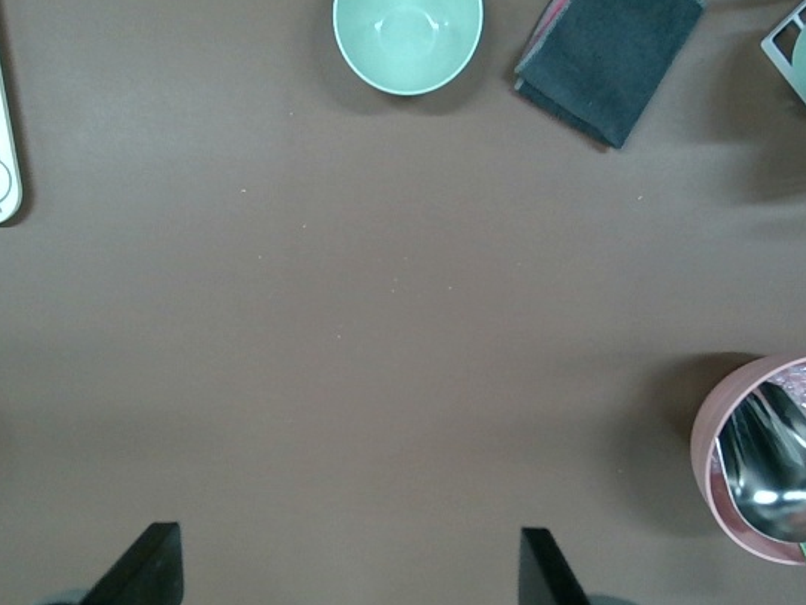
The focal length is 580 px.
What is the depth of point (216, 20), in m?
0.509
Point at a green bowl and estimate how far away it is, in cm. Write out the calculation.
Position in the image: (408, 27)
Opposite edges: (335, 33), (481, 33)
Apparent span = 481 - 335 = 146 px
Actual span ~ 12.2 cm
Distance = focal length * actual span / apparent span = 580 * 12.2 / 146 = 48.5 cm
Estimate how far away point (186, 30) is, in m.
0.511
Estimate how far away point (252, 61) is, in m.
0.517
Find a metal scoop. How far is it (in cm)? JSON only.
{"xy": [791, 488], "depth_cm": 51.6}
